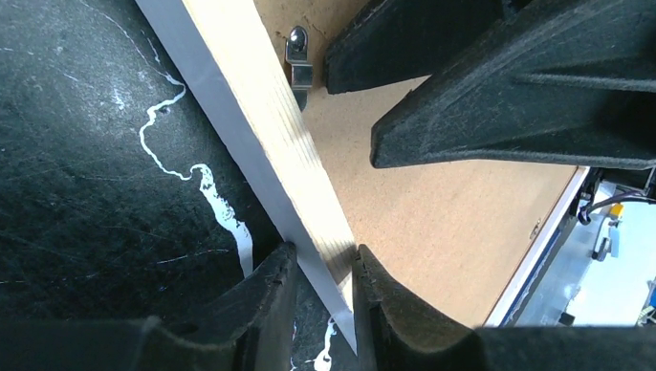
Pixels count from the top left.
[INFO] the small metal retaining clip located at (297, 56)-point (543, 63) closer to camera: point (543, 63)
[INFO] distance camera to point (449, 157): 9.9 centimetres
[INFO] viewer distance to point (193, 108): 10.6 centimetres
